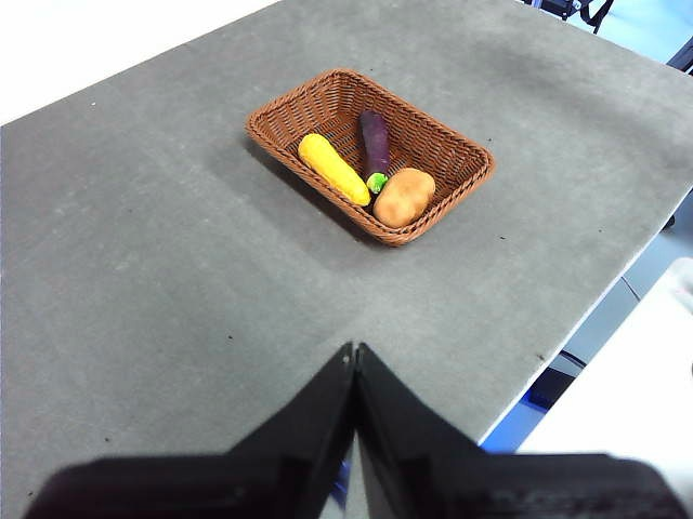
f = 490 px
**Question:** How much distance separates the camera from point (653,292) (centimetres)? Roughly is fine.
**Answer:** 57 centimetres from the camera.

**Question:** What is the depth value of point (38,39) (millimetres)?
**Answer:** The camera is 689 millimetres from point (38,39).

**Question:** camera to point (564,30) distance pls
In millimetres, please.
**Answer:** 894 millimetres or so.

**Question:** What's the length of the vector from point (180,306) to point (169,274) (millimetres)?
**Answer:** Roughly 49 millimetres in a straight line.

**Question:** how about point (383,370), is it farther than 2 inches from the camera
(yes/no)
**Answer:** Yes

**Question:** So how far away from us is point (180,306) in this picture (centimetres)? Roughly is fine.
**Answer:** It's about 55 centimetres away.

